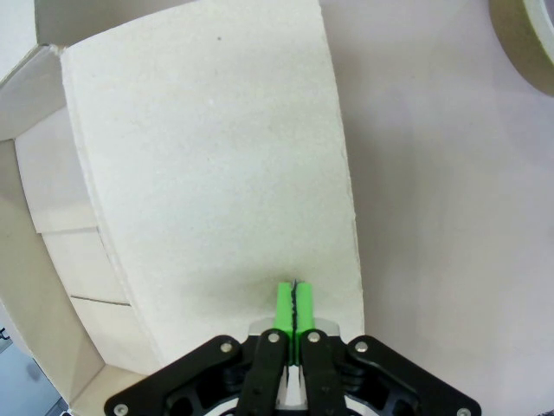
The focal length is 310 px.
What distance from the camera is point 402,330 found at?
0.777ft

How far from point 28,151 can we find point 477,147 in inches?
17.07

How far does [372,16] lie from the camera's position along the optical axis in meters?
0.16

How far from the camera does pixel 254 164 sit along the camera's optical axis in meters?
0.12

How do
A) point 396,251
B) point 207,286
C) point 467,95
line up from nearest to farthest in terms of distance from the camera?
1. point 207,286
2. point 467,95
3. point 396,251

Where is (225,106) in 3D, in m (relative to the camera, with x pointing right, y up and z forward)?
(-0.019, 0.040, 0.107)

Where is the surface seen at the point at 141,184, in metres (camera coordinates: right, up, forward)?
(-0.057, 0.013, 0.120)

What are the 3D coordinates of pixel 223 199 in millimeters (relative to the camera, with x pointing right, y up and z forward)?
(-21, 6, 120)

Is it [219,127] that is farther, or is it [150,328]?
[150,328]

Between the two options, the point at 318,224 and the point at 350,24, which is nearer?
the point at 318,224

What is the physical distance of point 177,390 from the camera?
78mm

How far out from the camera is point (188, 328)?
0.482 ft

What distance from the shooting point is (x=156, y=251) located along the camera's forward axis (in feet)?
0.43

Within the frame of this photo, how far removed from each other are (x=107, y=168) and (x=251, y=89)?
74mm

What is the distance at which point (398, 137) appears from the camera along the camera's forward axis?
18.6cm

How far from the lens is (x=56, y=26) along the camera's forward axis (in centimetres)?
11.0

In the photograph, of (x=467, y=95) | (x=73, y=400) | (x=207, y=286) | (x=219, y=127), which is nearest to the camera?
(x=219, y=127)

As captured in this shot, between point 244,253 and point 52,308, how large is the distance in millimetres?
345

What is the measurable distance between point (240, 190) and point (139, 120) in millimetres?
50

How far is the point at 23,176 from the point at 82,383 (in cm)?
28.7

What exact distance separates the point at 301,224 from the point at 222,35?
0.259 ft

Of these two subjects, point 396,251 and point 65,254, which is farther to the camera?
point 65,254

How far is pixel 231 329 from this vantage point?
14.4 cm
